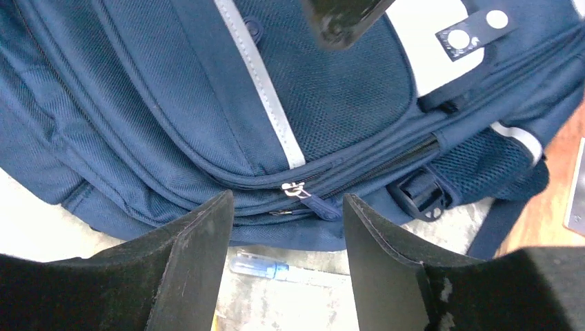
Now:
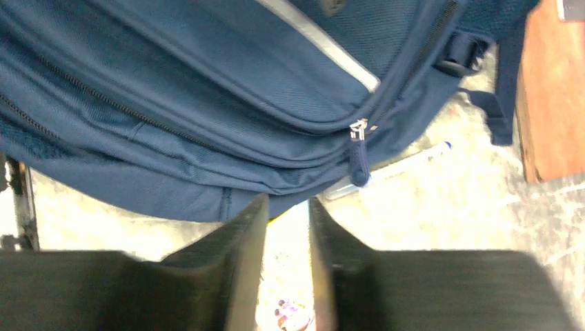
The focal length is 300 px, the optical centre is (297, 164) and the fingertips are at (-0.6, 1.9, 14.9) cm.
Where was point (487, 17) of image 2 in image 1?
[462, 172]
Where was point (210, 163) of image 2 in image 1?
[77, 140]
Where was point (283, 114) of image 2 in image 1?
[178, 135]
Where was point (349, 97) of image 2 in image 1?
[262, 158]
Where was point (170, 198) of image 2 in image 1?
[18, 153]
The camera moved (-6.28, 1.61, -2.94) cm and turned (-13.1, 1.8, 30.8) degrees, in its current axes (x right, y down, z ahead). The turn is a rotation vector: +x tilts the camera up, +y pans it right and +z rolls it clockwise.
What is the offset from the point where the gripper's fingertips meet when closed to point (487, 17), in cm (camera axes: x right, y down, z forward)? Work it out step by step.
Same point in image 1: (462, 172)
Lens distortion: small
Corrected for the turn = (462, 172) rotated by (13.1, -1.8, -30.8) degrees = (420, 19)
Disparity in x = 420 − 487 = -67 px
Pixels from centre = 420 − 297 = 123 px
Depth = (focal length × move right − pixels from centre × move ahead) ÷ disparity = (300 × (-6.28) − 123 × (-2.94)) ÷ (-67) = (-1884 − (-361.62)) ÷ (-67) = -1522.38 ÷ (-67) = 22.7 cm
Right of the camera = (x − centre x) × depth ÷ focal length = (487 − 297) × 22.7 ÷ 300 = 14.4 cm
Down from the camera = (y − centre y) × depth ÷ focal length = (17 − 164) × 22.7 ÷ 300 = -11.1 cm
From the fingertips = (right, down, depth) − fingertips = (14.4, -11.1, 22.7) − (-0.6, 1.9, 14.9) = (15.0, -13.0, 7.8) cm
Between the fingers? no
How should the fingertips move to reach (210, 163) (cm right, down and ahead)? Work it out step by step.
Same point in image 1: (77, 140)
Lens distortion: small
Corrected for the turn = (77, 140) rotated by (13.1, -1.8, -30.8) degrees = (64, 195)
Disparity in x = 64 − 210 = -146 px
Pixels from centre = 64 − 297 = -233 px
Depth = (focal length × move right − pixels from centre × move ahead) ÷ disparity = (300 × (-6.28) − (-233) × (-2.94)) ÷ (-146) = (-1884 − 685.02) ÷ (-146) = -2569.02 ÷ (-146) = 17.6 cm
Right of the camera = (x − centre x) × depth ÷ focal length = (210 − 297) × 17.6 ÷ 300 = -5.1 cm
Down from the camera = (y − centre y) × depth ÷ focal length = (163 − 164) × 17.6 ÷ 300 = -0.1 cm
From the fingertips = (right, down, depth) − fingertips = (-5.1, -0.1, 17.6) − (-0.6, 1.9, 14.9) = (-4.5, -2.0, 2.7) cm
Between the fingers? no
